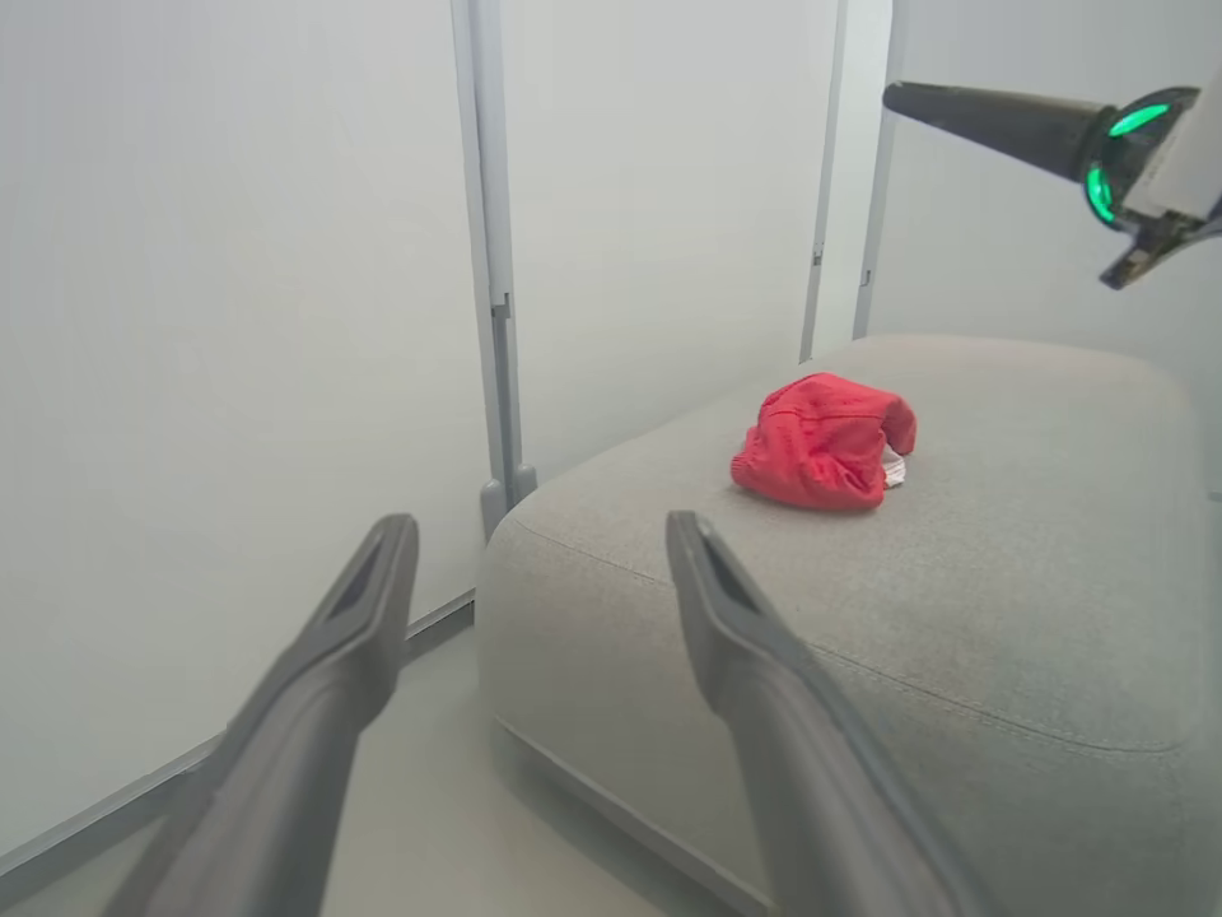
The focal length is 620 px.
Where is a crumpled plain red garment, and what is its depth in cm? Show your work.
Location: (820, 441)
Endpoints: (804, 510), (846, 380)
Span in pixels = √((846 - 804)² + (510 - 380)²) = 137 px
Physical span ≈ 11.0 cm
Distance from the camera = focal length · physical span / span in pixels = 620 · 11.0 / 137 = 49.8 cm
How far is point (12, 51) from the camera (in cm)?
42.0
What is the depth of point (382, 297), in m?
0.702
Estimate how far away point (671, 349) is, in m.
1.204
